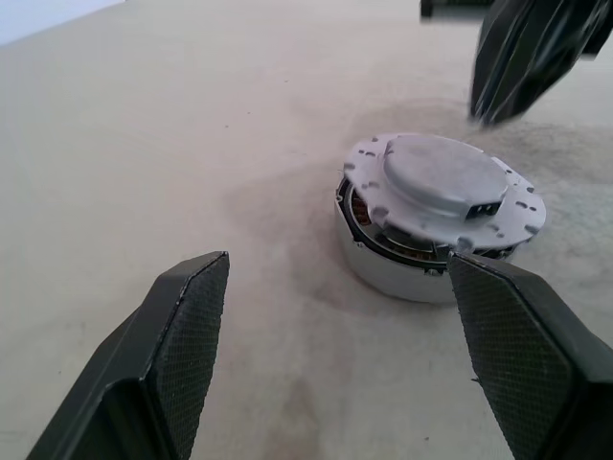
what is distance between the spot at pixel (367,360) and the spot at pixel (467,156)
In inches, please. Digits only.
3.6
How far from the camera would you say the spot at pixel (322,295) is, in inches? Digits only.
6.1
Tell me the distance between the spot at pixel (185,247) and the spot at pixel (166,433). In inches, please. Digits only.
4.8
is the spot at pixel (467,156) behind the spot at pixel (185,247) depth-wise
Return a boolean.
False
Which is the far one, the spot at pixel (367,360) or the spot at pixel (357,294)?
spot at pixel (357,294)
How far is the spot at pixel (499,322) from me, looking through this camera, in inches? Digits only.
3.0
